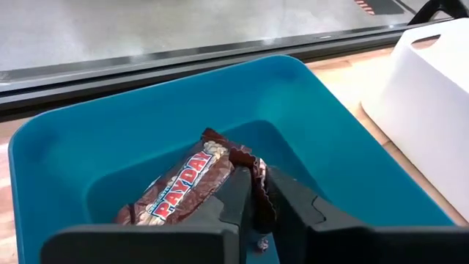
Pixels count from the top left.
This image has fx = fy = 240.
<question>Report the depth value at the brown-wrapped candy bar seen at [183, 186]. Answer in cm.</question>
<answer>15.9</answer>
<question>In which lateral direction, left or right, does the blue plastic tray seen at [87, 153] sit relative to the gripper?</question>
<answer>left</answer>
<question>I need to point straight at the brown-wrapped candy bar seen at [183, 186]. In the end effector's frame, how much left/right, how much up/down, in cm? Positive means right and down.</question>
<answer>[-4.6, 3.2]</answer>
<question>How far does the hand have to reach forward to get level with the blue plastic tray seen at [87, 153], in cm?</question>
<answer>4.4</answer>
